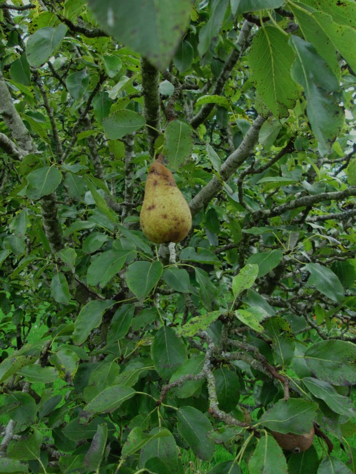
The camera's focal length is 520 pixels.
Behind the green leaf at 318,93, at a greater camera distance, sits the glossy leaf at 273,70, by 0.070 meters.
Behind pixel 315,123, at a greater camera distance, sits pixel 336,357, by 0.133 meters.
From where the picture was taken, the pear at 164,207 is about 0.574 meters away.
Seen from the camera, pixel 168,232 lies at a depth of 0.567 meters.
